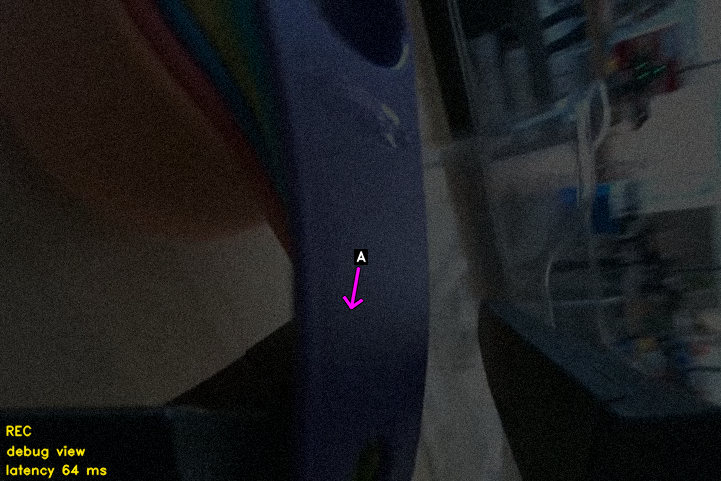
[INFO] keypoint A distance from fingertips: 5.0 centimeters
